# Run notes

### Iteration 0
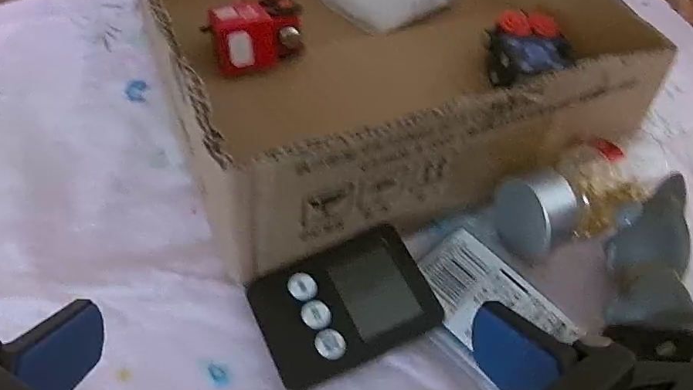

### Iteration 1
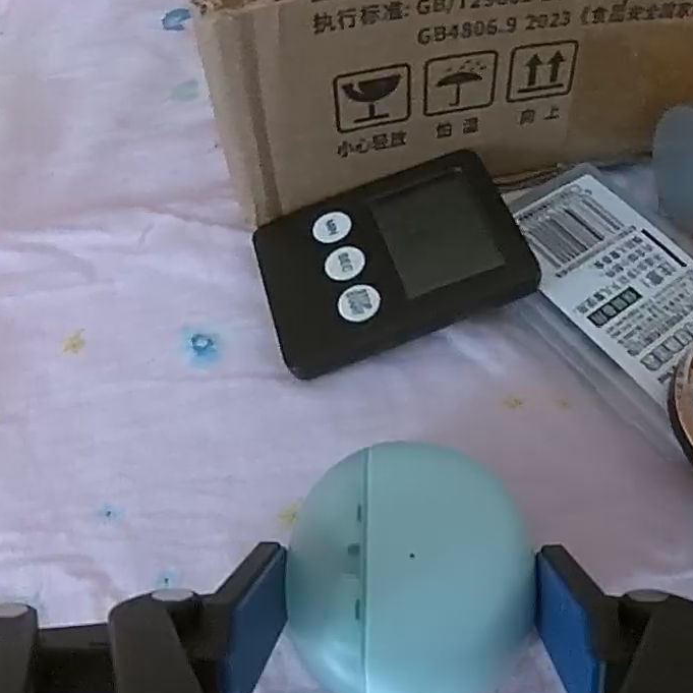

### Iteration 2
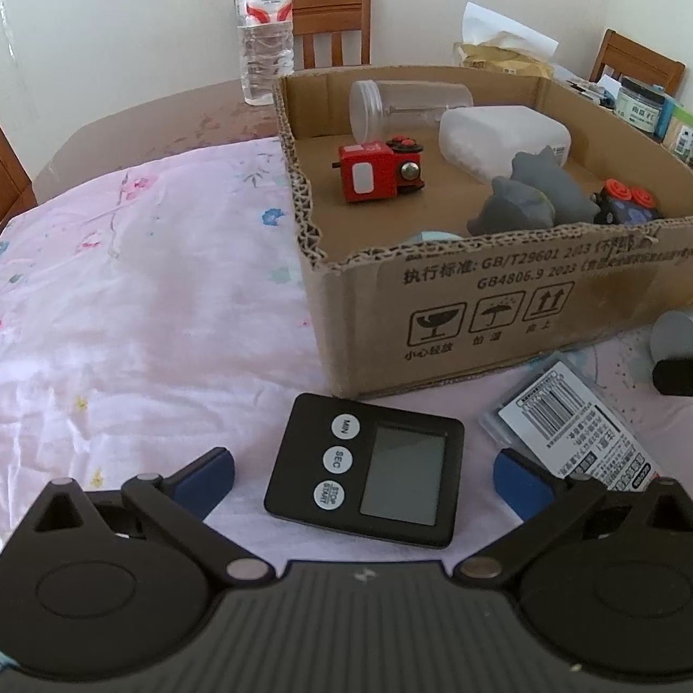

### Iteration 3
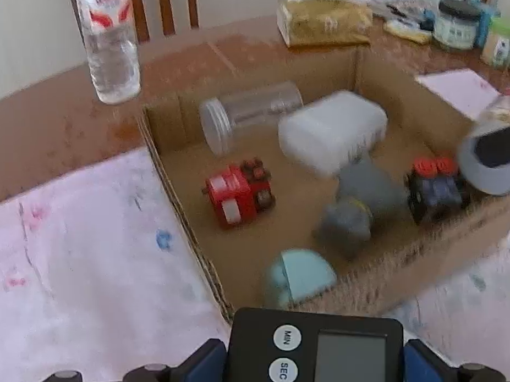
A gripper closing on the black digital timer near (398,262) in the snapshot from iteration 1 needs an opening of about 6.9 cm.
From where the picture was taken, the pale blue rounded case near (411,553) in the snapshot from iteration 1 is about 13.6 cm away.
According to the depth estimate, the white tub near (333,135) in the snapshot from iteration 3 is 33.3 cm from the camera.
